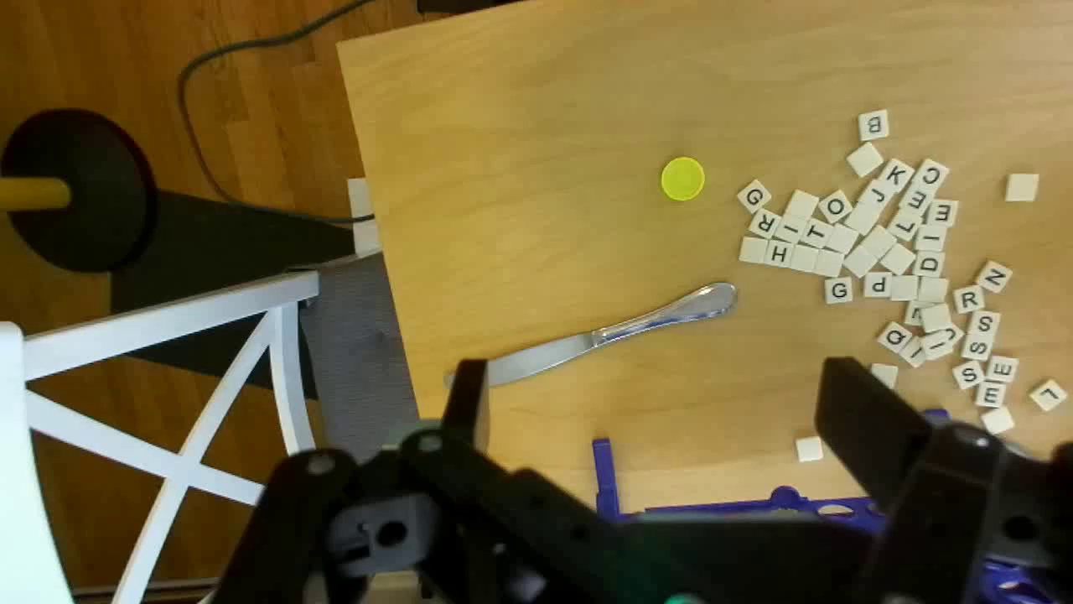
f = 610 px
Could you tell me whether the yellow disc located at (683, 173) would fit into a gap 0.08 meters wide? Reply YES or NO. YES.
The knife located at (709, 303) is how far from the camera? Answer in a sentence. The picture puts the knife located at (709, 303) at a depth of 0.480 meters.
